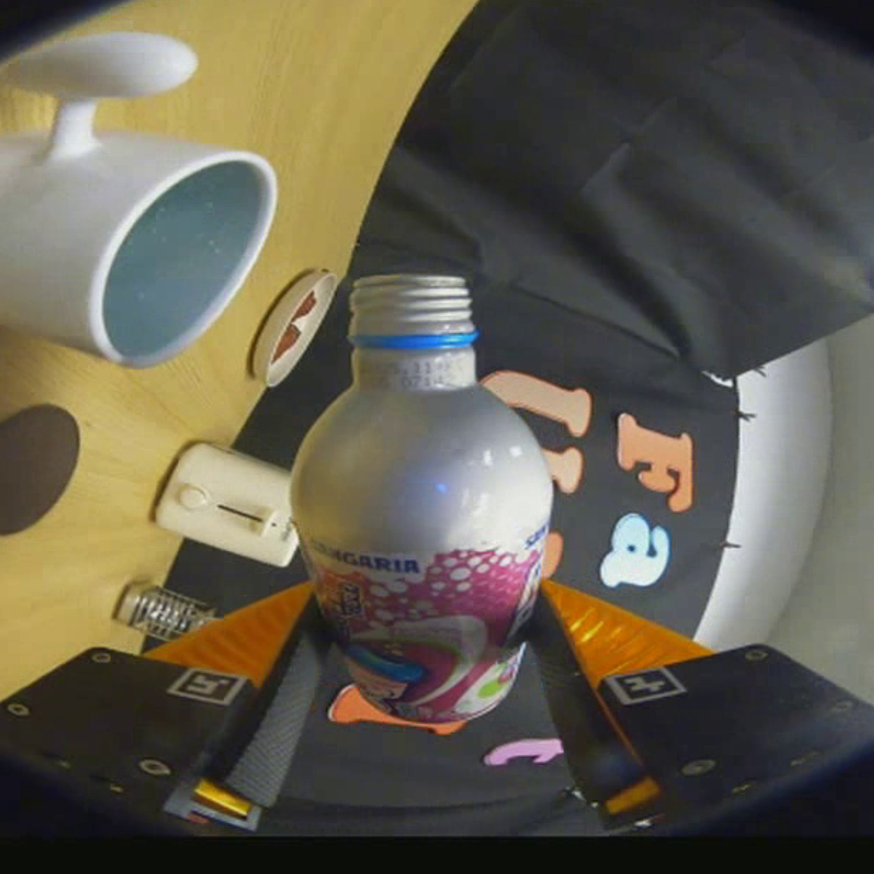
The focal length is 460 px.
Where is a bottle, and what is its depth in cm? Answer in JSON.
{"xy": [421, 476], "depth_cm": 9.1}
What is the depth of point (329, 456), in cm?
9.9
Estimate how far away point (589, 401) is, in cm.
101.1
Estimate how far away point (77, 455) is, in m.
0.238
